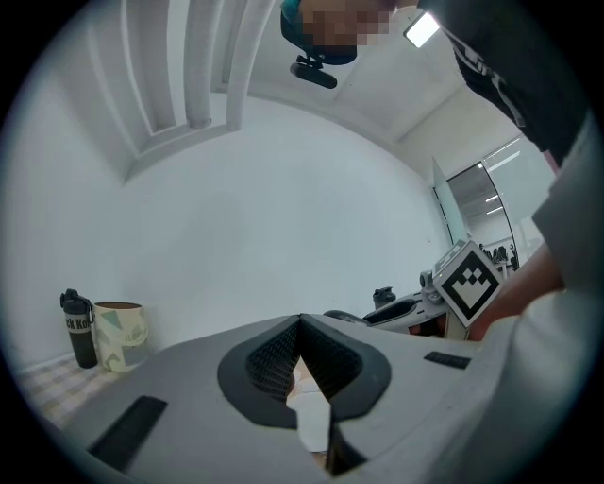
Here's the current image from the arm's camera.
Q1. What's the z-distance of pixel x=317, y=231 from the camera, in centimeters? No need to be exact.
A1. 65 centimeters

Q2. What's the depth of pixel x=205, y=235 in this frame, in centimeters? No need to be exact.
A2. 46 centimeters

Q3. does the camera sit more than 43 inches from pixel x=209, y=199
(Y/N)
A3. N

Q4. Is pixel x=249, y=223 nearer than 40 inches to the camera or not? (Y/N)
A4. Y

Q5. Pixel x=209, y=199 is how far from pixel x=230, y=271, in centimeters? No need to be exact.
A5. 29 centimeters

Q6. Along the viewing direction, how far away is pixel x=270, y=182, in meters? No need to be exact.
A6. 0.61 meters

